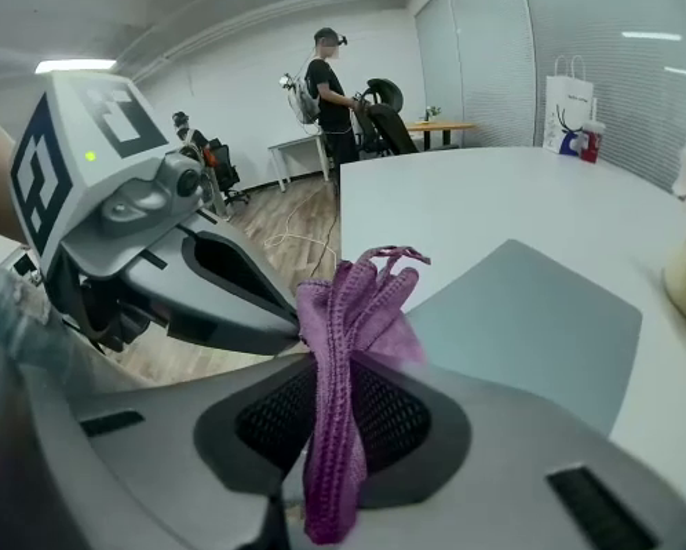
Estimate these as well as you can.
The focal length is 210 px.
**Question:** Tell me the distance between the camera and pixel (307, 144). Give it in cm.
**Answer:** It's 321cm away.

**Question:** Is pixel (273, 84) nearer than 560cm to the camera or not?
**Answer:** yes

**Question:** Pixel (358, 70) — depth in cm?
**Answer:** That's 246cm.

**Question:** Which is nearer to the camera, would you say: pixel (310, 189) or pixel (413, 275)?
**Answer:** Pixel (413, 275) is the nearer one.

**Question:** What's the straight distance from pixel (273, 84) over to pixel (310, 189) in cm?
**Answer:** roughly 197cm

**Question:** Is pixel (197, 272) in excess of 20cm from the lens?
**Answer:** no

